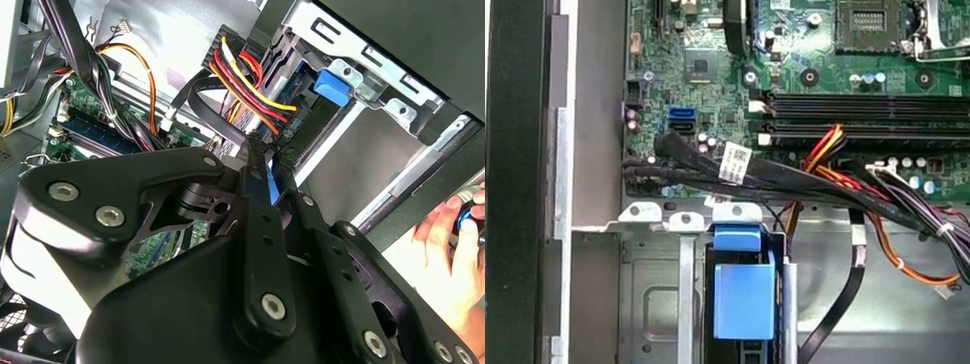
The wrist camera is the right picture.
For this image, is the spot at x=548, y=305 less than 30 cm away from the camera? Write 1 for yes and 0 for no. 1
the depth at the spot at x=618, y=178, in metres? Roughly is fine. about 0.31 m
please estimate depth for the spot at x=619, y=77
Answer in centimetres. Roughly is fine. about 31 cm
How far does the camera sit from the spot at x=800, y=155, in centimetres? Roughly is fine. about 30 cm
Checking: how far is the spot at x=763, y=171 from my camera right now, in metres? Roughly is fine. about 0.24 m
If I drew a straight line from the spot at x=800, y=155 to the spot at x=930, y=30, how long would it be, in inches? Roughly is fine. about 5 in
